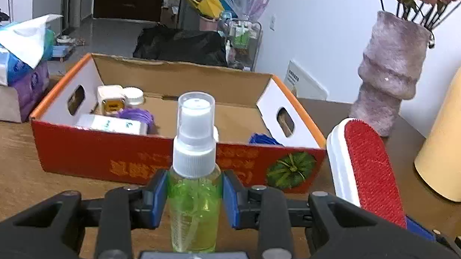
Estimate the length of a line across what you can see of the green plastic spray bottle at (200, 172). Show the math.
Real span ≈ 2.5 cm
Endpoints: (168, 172), (220, 172)
Span in the image = 220 - 168 = 52 px
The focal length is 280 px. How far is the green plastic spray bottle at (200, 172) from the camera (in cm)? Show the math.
Depth = focal length · real span / span in the image = 280 · 2.5 / 52 = 13.5 cm
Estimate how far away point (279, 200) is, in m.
0.093
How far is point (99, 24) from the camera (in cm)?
397.7
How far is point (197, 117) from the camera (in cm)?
12.2
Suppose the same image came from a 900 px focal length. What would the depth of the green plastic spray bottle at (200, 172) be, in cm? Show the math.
Depth = focal length · real span / span in the image = 900 · 2.5 / 52 = 43.3 cm
